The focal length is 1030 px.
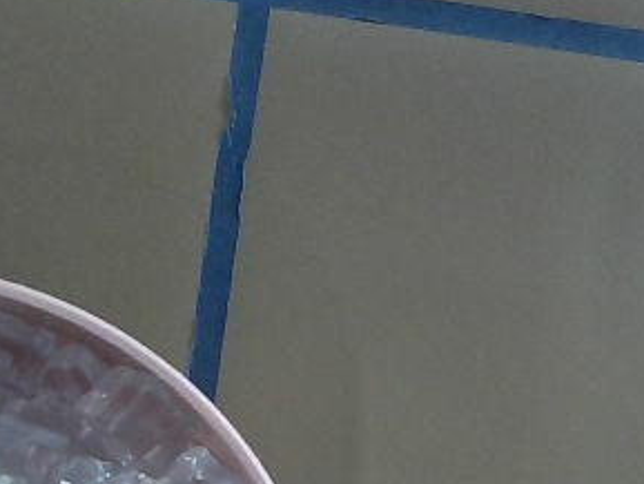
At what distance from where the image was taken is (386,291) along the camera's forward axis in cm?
33.2

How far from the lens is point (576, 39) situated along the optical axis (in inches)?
13.10

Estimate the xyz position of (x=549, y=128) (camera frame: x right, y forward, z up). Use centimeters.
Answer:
(7.3, 33.2, 3.7)

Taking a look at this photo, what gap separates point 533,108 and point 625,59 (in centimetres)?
3.3

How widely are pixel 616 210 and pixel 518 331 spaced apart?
0.05 metres

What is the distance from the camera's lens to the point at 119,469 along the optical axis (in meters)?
0.28

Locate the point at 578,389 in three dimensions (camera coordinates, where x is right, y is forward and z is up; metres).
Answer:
(0.084, 0.330, -0.048)

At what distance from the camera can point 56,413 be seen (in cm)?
28.4

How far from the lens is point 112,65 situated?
33.5 cm

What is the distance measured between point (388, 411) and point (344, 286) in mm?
43

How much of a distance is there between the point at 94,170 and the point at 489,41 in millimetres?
132

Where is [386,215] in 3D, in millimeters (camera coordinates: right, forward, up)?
(21, 332, 9)

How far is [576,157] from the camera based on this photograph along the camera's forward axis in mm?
332

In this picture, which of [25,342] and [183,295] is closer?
[25,342]

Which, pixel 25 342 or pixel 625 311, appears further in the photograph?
pixel 625 311

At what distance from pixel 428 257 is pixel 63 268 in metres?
0.12

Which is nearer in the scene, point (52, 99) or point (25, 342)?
point (25, 342)

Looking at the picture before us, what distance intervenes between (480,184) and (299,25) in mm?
76

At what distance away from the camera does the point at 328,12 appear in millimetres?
334

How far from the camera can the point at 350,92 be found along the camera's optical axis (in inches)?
13.13

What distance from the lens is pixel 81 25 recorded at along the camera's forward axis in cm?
33.5
